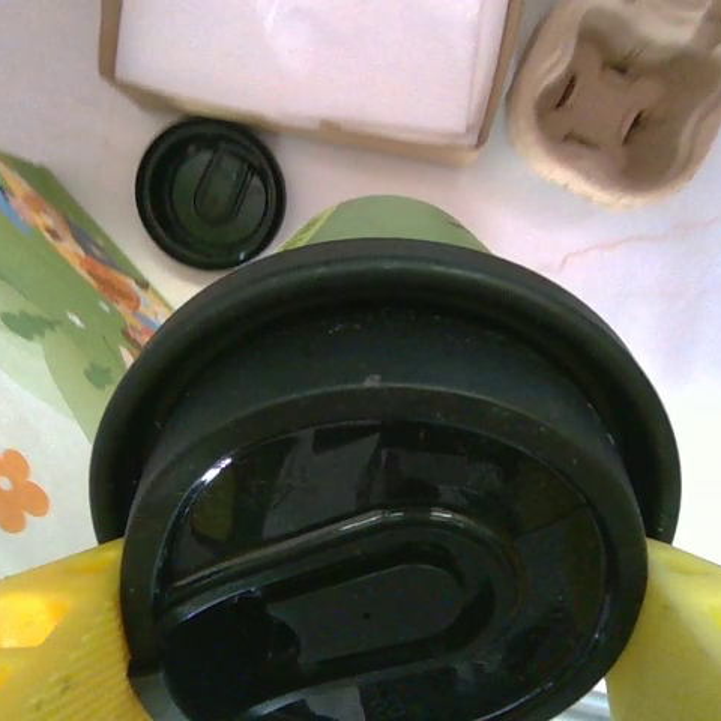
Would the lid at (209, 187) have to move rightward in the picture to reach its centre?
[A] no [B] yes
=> [B] yes
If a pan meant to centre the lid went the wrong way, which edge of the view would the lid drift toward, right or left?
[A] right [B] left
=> [B] left
